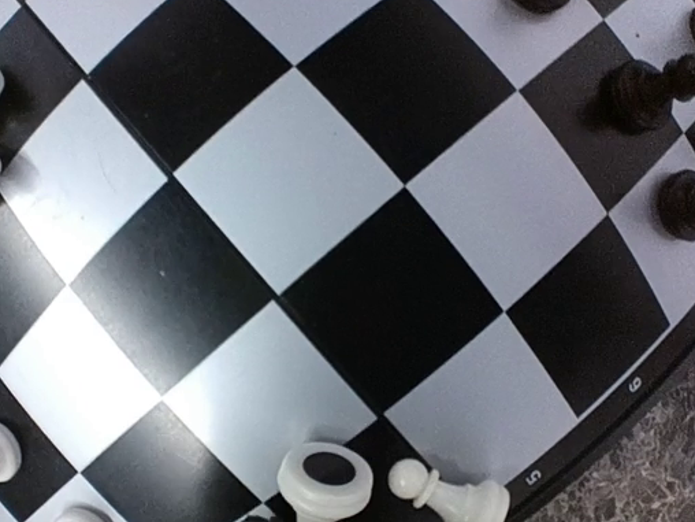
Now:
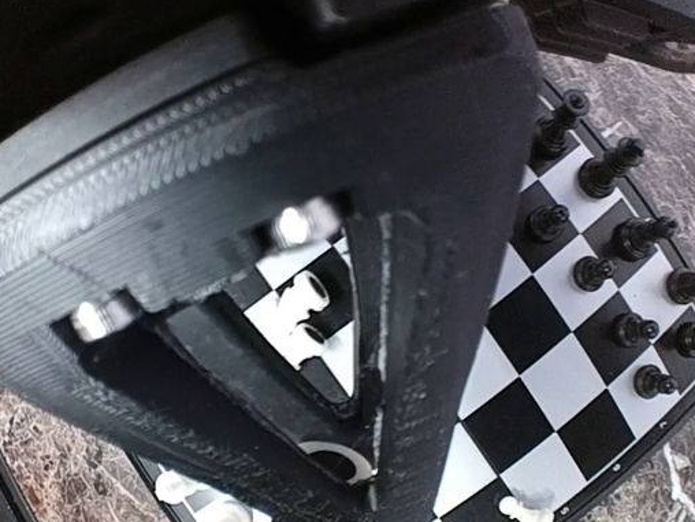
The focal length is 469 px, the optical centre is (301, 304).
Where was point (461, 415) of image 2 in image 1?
[279, 286]
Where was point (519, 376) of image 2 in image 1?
[404, 186]
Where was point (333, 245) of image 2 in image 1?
[25, 4]
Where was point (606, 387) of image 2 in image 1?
[607, 212]
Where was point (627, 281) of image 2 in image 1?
[616, 9]
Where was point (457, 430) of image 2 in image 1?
[270, 318]
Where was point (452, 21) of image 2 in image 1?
moved
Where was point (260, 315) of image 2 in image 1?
out of view
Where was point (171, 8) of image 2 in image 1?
moved
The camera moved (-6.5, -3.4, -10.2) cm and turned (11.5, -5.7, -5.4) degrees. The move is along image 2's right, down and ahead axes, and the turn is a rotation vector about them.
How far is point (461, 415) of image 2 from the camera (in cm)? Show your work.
Same point in image 1: (279, 286)
Lens distortion: too large to triangulate
Depth by eye: about 19.0 cm
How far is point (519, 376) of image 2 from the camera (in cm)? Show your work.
Same point in image 1: (404, 186)
Lens distortion: too large to triangulate
Depth by eye: about 18.7 cm
